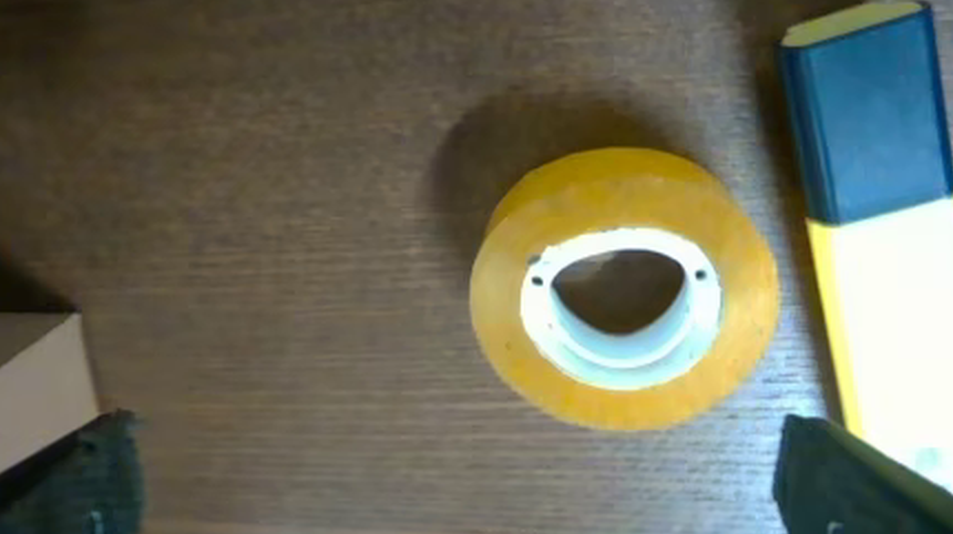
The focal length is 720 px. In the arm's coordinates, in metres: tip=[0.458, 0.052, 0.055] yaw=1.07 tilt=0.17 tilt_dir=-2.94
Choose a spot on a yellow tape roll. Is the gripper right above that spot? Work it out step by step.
Yellow tape roll: pixel (612, 200)
Spot straight below the gripper: (492, 300)
Error right in the image ≈ 0.021 m
Error up in the image ≈ 0.020 m
Image right, in the arm's axes = (cos(yaw), sin(yaw)) = (cos(1.07), sin(1.07)) = (0.480, 0.877)
Image up, in the arm's axes = (-sin(yaw), cos(yaw)) = (-0.877, 0.480)
Move = error right * image right + error up * image up = 0.021 * (0.480, 0.877) + 0.020 * (-0.877, 0.480) = (-0.007, 0.028) m
Goal = tip + move = (0.458, 0.052) + (-0.007, 0.028) = (0.451, 0.080) m
Length of the move = sqrt((-0.007)^2 + 0.028^2) = 0.029 m
Lined up (within 0.02 m)? 0.029 >= 0.02, so no
